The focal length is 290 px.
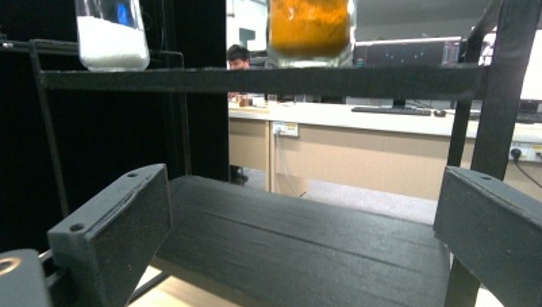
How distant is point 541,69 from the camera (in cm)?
130.0

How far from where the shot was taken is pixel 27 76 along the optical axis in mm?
1094

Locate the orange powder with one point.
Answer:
(311, 25)

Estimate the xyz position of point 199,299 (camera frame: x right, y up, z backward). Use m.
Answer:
(-0.097, -0.199, -0.398)

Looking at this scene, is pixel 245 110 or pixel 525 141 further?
pixel 245 110

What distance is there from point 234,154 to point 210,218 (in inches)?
68.27

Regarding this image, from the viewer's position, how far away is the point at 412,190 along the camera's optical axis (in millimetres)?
1480

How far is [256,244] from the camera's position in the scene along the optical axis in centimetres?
26.6

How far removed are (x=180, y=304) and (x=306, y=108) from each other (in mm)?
1662

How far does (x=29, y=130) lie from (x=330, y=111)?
144.7cm

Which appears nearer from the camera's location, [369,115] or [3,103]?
[3,103]

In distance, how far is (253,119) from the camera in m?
1.882

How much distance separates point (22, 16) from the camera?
1.054 m

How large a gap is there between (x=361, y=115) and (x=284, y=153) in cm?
50.5

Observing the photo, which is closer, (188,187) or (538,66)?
(188,187)

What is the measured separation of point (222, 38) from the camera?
167.0 centimetres

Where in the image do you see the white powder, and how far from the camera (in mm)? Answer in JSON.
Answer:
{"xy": [111, 39], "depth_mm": 289}

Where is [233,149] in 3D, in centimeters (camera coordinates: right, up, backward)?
(-26.0, 2.8, -203.0)

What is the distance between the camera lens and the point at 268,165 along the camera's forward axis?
1880 millimetres
